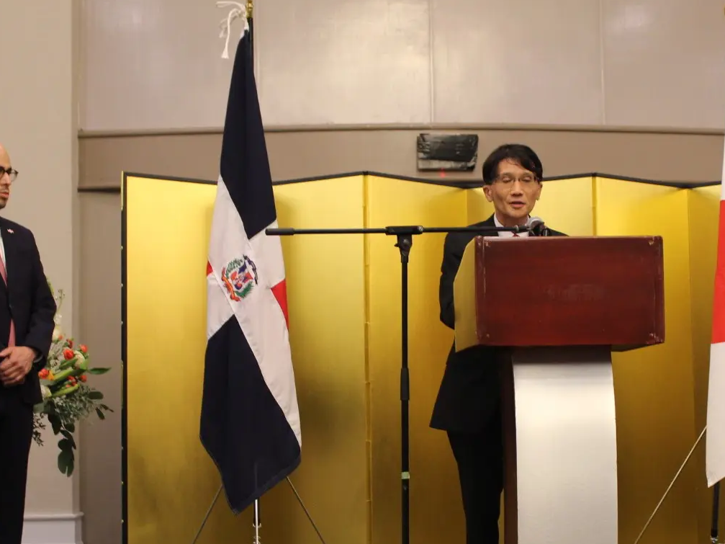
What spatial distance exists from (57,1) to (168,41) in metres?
0.55

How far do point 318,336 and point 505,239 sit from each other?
1770mm

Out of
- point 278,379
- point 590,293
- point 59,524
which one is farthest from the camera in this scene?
point 59,524

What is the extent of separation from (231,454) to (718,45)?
10.7 ft

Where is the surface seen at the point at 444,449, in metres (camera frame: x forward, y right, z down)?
(4.50, 0.35, 0.76)

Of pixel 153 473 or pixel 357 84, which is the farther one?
pixel 357 84

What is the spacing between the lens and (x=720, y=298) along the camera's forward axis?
4.12 meters

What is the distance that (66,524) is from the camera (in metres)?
4.91

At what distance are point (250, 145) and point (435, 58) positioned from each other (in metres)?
1.46

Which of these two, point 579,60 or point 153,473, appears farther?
point 579,60

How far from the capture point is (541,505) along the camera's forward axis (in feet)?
9.36

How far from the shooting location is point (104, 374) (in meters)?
5.11

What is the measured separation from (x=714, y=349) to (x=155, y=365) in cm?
226

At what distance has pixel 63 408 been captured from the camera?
13.5ft

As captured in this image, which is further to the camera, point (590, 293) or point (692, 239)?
point (692, 239)

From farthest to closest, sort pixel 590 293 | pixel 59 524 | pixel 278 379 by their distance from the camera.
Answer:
1. pixel 59 524
2. pixel 278 379
3. pixel 590 293

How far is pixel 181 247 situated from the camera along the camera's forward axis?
4482 millimetres

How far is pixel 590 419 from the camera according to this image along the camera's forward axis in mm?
2901

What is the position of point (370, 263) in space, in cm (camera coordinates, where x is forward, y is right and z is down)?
(441, 3, -4)

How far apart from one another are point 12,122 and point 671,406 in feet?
10.9

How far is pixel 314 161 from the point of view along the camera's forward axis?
16.9 ft

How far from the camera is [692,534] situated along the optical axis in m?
4.53

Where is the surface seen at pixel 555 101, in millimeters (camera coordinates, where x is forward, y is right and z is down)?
(5305, 965, -849)
